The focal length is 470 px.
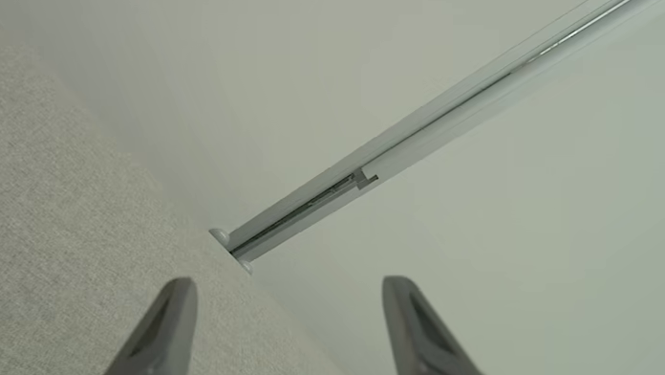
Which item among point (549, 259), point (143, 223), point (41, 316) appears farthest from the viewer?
point (549, 259)

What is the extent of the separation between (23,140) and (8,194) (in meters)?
0.054

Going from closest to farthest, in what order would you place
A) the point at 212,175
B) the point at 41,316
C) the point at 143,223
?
1. the point at 41,316
2. the point at 143,223
3. the point at 212,175

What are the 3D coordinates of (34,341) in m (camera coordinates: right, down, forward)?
(-0.136, 0.069, 0.197)

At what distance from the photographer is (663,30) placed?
2.273ft

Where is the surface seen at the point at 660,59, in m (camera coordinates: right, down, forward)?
(0.464, -0.179, 0.709)

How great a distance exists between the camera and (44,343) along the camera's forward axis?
201mm

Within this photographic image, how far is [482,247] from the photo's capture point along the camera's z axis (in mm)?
813

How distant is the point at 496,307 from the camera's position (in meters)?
0.864

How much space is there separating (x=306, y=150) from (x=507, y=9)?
0.337 meters

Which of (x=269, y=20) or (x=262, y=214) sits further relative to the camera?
(x=262, y=214)

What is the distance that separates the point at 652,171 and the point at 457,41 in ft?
1.267

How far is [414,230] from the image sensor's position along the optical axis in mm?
793

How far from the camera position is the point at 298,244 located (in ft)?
2.595

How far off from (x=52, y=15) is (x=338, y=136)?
42.5cm

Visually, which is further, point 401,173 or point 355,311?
point 355,311

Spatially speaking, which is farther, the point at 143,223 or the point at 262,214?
the point at 262,214

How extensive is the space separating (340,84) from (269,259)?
30.9 cm

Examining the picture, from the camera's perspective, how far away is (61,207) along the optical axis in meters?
0.269

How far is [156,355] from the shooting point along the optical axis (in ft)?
0.253

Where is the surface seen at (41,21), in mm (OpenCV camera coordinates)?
(-389, -223, 631)

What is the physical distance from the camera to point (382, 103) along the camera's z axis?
722 millimetres

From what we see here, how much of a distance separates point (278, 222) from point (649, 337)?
2.496ft
